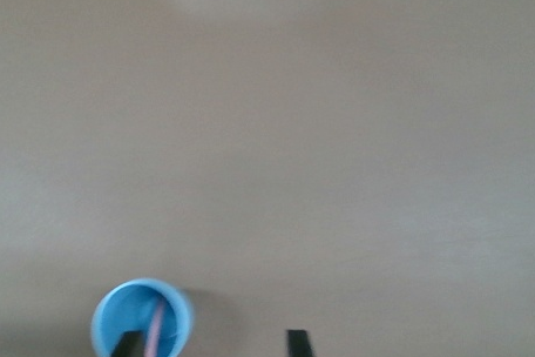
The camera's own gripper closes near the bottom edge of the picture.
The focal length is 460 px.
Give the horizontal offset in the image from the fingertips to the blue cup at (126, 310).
About 10.2 centimeters left, I think.

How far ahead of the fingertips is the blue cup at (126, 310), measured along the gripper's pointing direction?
Looks like 26.9 centimeters.

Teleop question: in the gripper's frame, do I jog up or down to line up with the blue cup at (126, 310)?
The gripper should go down.

